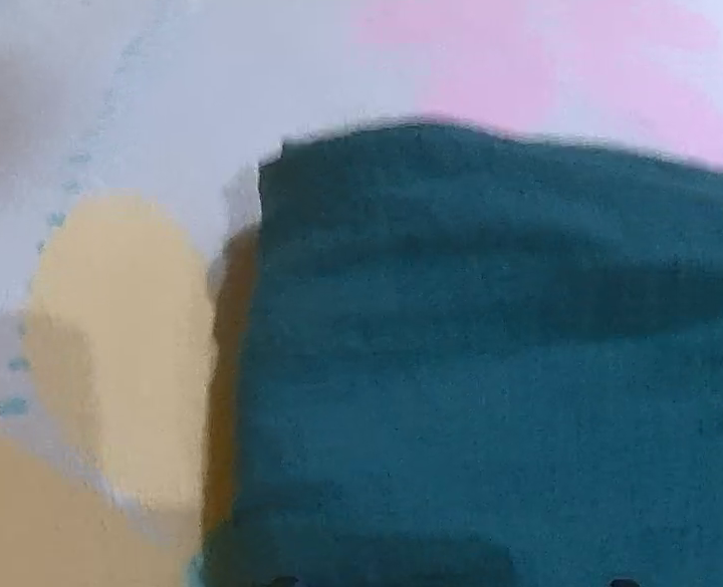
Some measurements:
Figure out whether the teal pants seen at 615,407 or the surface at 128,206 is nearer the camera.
The teal pants seen at 615,407.
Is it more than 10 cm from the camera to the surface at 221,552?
Yes.
